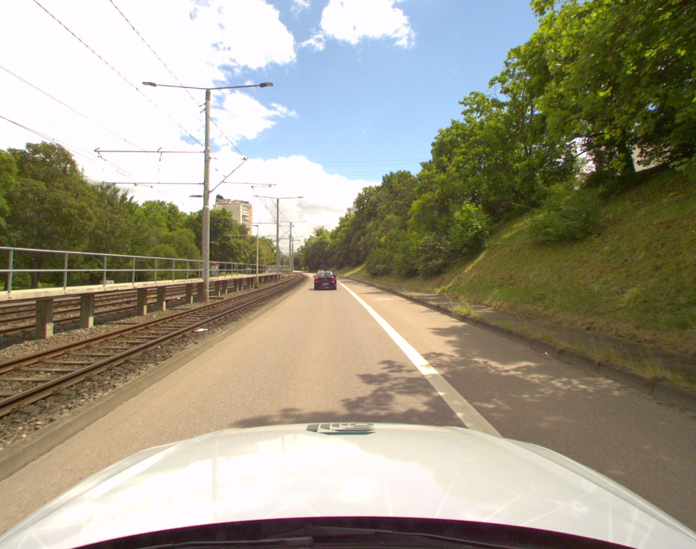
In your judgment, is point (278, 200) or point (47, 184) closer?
point (47, 184)

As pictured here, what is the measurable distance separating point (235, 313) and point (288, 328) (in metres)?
4.77

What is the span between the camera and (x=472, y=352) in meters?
7.51

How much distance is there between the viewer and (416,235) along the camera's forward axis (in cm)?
3547

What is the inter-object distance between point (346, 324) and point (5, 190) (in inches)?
843

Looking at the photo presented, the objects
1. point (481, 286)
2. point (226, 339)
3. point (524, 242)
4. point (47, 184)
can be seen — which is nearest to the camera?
point (226, 339)

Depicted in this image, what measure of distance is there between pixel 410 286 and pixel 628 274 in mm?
18522

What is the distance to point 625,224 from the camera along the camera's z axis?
43.7 feet

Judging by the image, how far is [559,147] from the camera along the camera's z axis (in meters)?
6.74

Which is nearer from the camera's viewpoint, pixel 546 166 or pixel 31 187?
pixel 546 166

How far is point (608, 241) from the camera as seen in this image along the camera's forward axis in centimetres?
1281

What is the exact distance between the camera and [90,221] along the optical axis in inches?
1016

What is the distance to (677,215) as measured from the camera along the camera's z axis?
37.5 feet

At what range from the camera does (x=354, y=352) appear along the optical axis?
306 inches

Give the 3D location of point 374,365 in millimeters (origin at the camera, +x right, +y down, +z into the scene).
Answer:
(406, 1434, 6624)

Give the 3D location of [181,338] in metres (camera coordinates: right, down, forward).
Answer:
(-3.94, 1.48, 9.61)

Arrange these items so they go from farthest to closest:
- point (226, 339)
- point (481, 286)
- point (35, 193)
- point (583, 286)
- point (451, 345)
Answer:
1. point (35, 193)
2. point (481, 286)
3. point (583, 286)
4. point (226, 339)
5. point (451, 345)

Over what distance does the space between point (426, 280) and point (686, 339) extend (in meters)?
20.4

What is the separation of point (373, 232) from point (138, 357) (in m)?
44.0

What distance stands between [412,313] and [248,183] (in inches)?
445

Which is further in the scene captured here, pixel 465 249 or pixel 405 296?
pixel 465 249

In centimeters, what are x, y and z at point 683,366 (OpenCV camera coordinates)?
(437, 119, 556)

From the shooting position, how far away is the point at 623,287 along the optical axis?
959 cm
